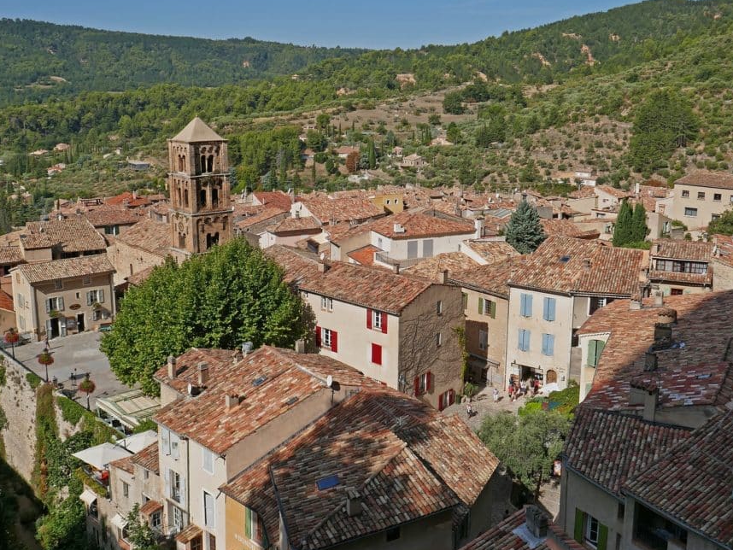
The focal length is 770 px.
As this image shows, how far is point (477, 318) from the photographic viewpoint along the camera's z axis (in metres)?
38.2

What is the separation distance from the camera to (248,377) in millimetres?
24789

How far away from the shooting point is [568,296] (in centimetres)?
3340

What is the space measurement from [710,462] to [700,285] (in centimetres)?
2344

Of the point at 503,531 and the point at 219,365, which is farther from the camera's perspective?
the point at 219,365

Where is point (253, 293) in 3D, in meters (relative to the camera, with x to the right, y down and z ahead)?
(-4.98, 0.80, 33.97)

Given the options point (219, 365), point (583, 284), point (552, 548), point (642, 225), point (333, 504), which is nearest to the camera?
point (552, 548)

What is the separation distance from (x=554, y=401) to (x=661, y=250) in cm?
997

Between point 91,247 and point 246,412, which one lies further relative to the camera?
point 91,247

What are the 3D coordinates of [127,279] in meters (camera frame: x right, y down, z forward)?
(-16.62, 0.31, 53.98)

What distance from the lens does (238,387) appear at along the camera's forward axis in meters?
24.2

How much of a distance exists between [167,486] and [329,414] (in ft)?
18.4

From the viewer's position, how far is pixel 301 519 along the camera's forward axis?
16.7 metres

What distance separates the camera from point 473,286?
1488 inches

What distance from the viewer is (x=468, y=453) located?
21.1m

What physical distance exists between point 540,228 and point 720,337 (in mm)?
29673

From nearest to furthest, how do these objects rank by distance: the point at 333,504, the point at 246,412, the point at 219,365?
the point at 333,504 < the point at 246,412 < the point at 219,365

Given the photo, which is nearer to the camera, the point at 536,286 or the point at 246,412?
the point at 246,412

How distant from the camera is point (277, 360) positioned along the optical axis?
25403 mm

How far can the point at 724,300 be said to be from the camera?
1056 inches

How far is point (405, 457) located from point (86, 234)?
141ft

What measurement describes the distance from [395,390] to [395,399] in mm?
1735

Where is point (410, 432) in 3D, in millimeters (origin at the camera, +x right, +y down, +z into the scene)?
(1206, 4297, 21031)
